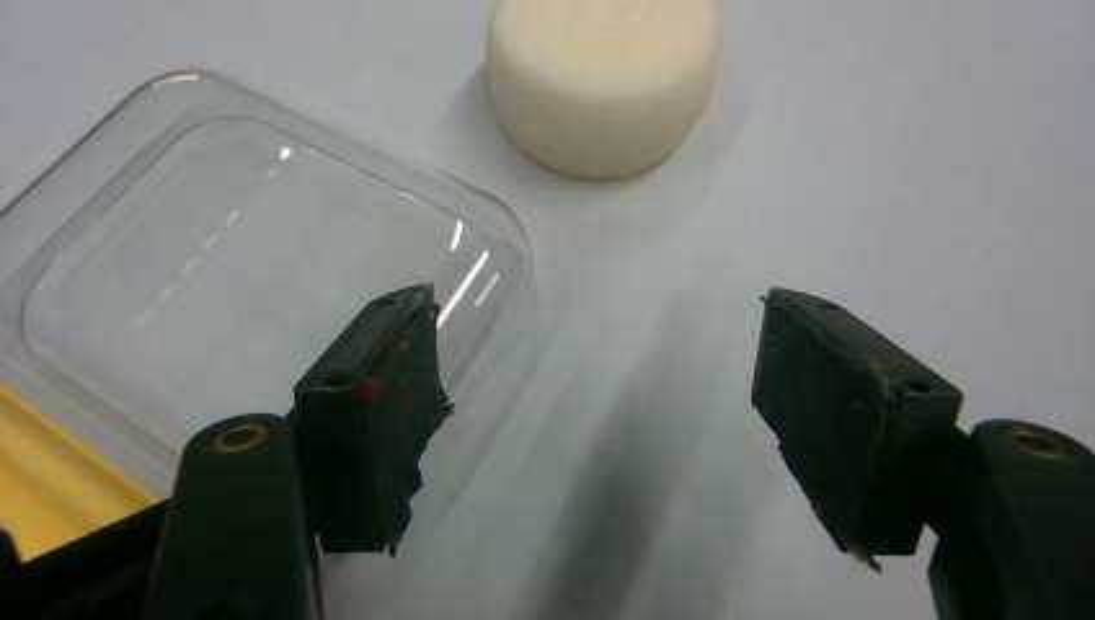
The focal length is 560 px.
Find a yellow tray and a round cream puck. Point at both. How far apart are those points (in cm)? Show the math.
Yellow tray: at (45, 476), depth ~ 13.5 cm
Round cream puck: at (603, 76), depth ~ 13.9 cm
Gap in the image plane ~ 16.8 cm
Depth gap = 13.9 - 13.5 = 0.4 cm
Distance = sqrt(gap in the image plane**2 + depth gap**2) = sqrt(16.8**2 + 0.4**2) = 16.8 cm
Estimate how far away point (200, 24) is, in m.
0.205
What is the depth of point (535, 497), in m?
0.136
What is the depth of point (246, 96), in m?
0.190
